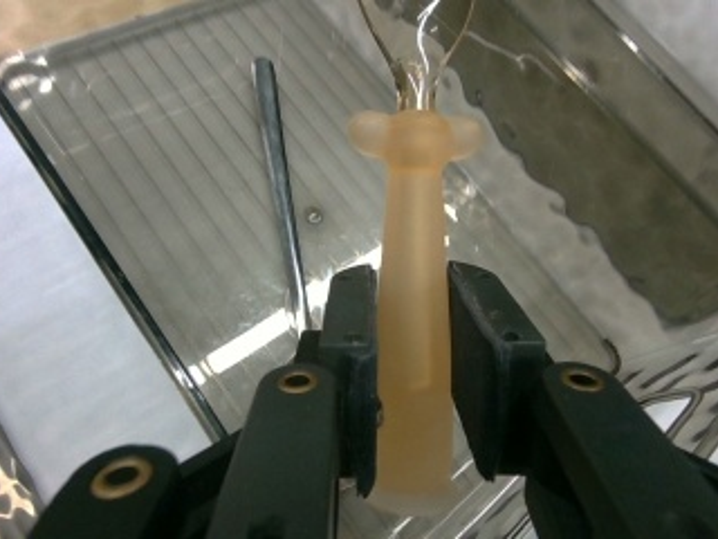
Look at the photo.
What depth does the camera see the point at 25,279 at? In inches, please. 6.8 inches.
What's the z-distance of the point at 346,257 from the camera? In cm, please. 19.9 centimetres.
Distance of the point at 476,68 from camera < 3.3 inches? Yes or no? No.
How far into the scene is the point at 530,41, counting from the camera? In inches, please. 6.5 inches.
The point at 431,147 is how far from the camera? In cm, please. 7.4 centimetres.
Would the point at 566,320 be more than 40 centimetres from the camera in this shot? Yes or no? No.
